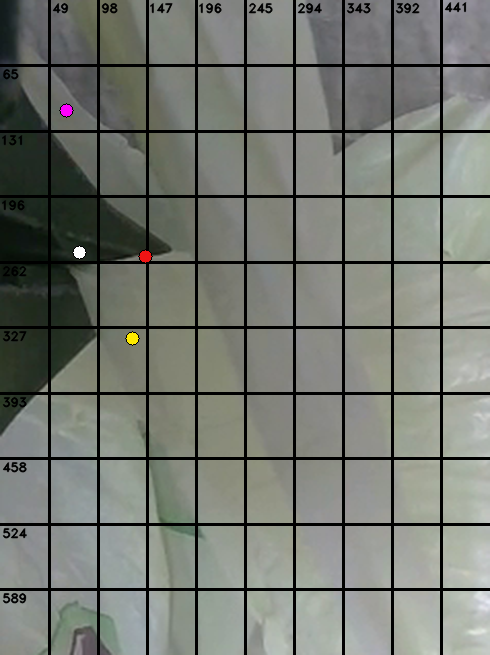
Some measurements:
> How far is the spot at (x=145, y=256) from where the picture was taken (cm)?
12.8 centimeters.
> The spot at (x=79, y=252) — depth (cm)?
10.1 centimeters.
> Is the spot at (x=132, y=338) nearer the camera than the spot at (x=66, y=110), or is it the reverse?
The spot at (x=132, y=338).
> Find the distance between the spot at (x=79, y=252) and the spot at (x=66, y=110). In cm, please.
10.3 centimeters.
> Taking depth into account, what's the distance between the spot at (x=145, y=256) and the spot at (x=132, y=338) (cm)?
1.3 centimeters.
